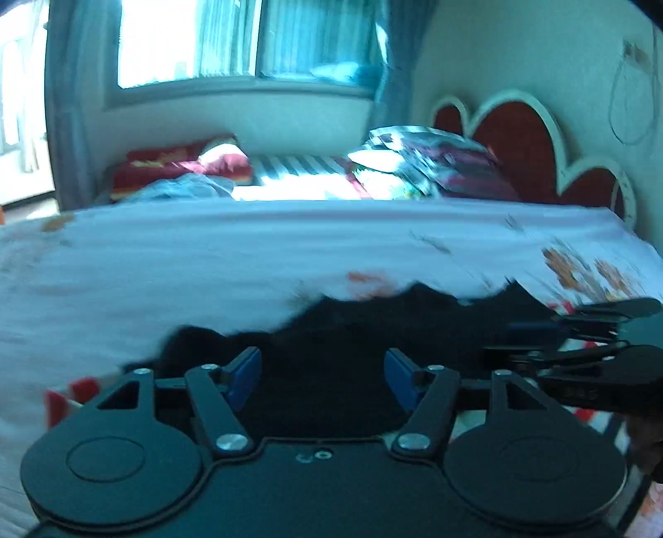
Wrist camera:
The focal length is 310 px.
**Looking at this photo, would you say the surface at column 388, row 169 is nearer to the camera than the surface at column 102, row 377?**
no

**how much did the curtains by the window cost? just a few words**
can't tell from a photo

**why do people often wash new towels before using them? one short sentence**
it rinses out leftover finishes and loose dye so they soak up water better.

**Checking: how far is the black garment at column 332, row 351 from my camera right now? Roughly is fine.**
23 cm

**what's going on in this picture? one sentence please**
a dark gripper is in front of a bed with a flowered white cover and a black cloth item lying on it, in a bedroom with a bright window behind.

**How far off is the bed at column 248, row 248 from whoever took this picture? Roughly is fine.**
33 cm

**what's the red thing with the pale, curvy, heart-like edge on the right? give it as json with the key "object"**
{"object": "headboard"}

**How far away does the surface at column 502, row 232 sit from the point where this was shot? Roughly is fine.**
46 cm

